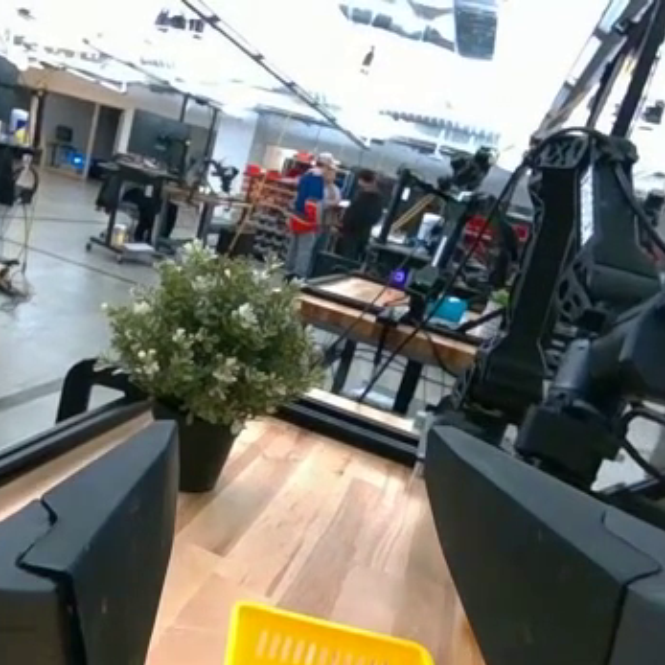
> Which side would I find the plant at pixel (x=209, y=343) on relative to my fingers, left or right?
left
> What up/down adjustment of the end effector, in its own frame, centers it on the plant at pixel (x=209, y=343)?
down 11.0 cm
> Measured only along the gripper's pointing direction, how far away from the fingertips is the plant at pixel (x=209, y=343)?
~37.4 cm
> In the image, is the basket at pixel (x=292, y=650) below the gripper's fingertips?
yes
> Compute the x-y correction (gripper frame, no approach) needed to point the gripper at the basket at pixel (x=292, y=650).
right 1.0 cm; down 21.8 cm
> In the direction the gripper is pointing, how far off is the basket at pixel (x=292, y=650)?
~16.9 cm
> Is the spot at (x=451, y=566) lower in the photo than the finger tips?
yes
